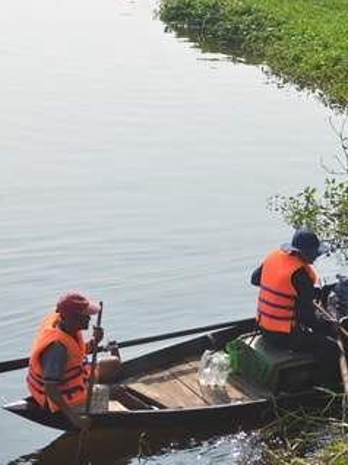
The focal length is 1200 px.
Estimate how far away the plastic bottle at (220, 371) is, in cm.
1151.2
